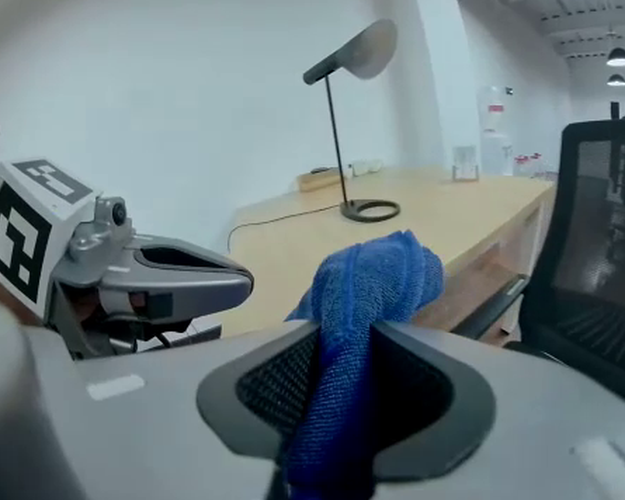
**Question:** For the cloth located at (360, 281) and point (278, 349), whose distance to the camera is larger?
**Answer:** cloth located at (360, 281)

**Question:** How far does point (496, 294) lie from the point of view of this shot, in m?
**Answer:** 0.327

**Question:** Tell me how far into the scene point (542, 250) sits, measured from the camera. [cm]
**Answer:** 27.1

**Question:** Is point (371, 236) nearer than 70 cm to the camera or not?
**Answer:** yes

